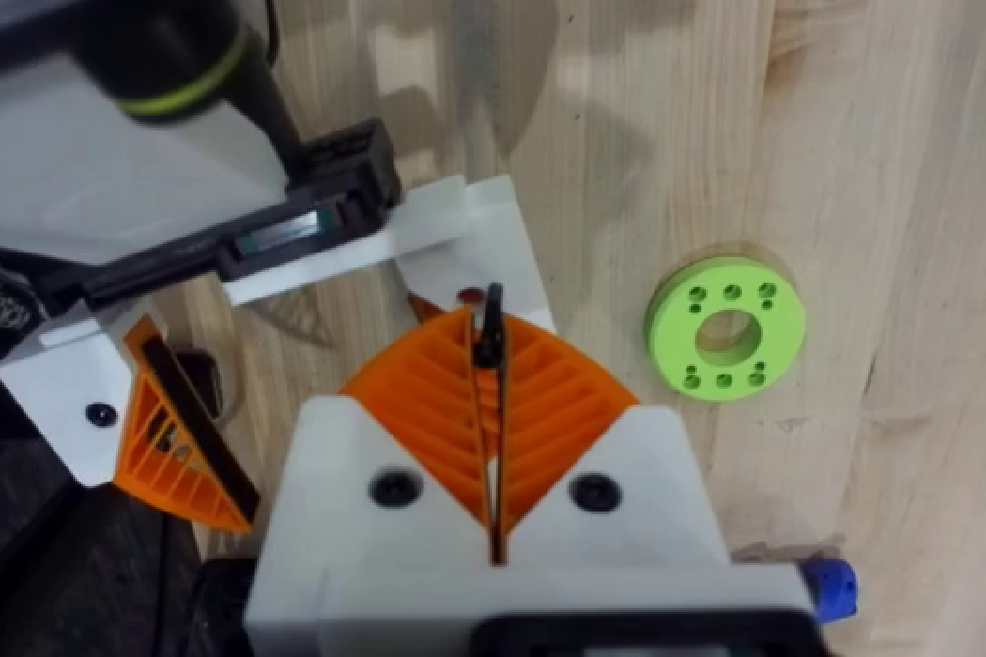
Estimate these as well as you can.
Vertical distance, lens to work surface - 36.9 cm
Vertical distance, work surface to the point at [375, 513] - 28.6 cm
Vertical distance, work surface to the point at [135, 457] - 17.4 cm
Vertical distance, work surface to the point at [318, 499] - 28.4 cm
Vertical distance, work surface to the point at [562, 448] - 26.8 cm
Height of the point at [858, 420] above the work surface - 0.0 cm
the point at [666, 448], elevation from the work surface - 27.0 cm
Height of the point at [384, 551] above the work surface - 29.2 cm
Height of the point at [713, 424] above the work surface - 0.0 cm
